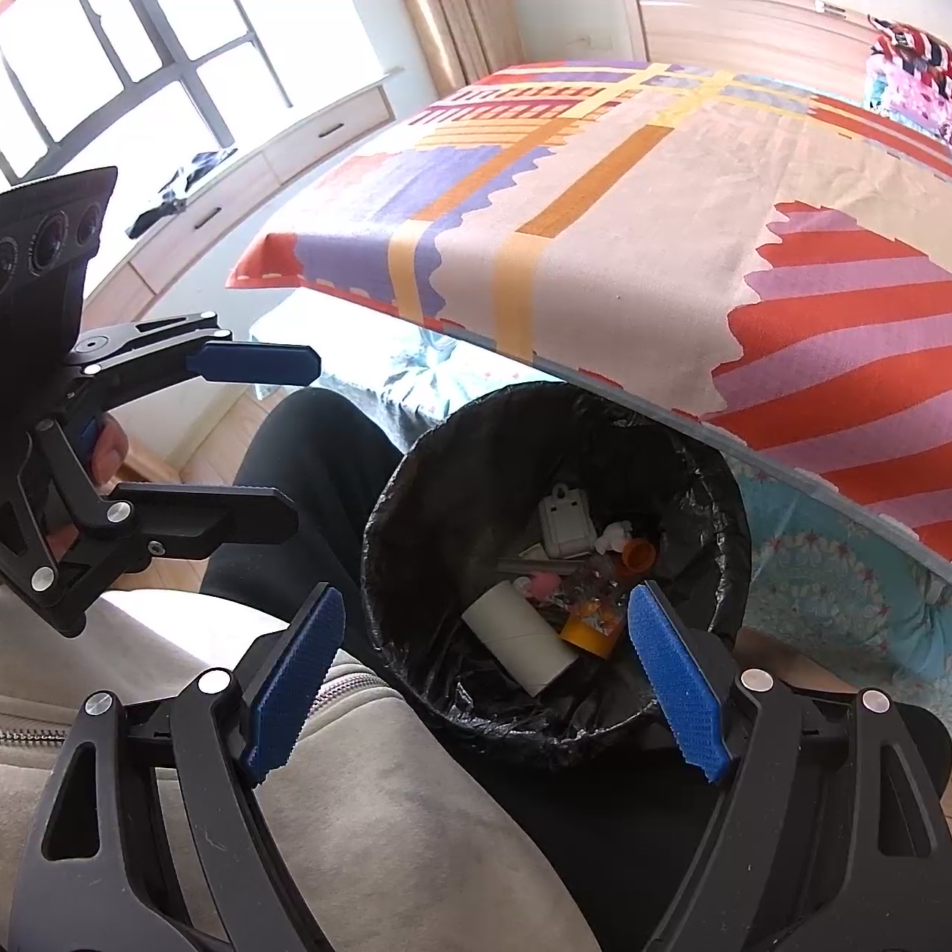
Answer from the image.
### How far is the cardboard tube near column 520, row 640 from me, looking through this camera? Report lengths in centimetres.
From the lens, the cardboard tube near column 520, row 640 is about 36.5 centimetres away.

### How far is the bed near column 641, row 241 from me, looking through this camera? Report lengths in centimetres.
From the lens, the bed near column 641, row 241 is about 18.9 centimetres away.

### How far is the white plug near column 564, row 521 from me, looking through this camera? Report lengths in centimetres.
From the lens, the white plug near column 564, row 521 is about 38.9 centimetres away.

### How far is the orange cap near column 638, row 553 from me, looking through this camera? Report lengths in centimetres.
From the lens, the orange cap near column 638, row 553 is about 34.0 centimetres away.

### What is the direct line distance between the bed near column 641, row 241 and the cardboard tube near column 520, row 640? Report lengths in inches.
The segment joining the bed near column 641, row 241 and the cardboard tube near column 520, row 640 has a length of 12.2 inches.

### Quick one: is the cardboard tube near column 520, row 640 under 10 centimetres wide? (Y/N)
Y

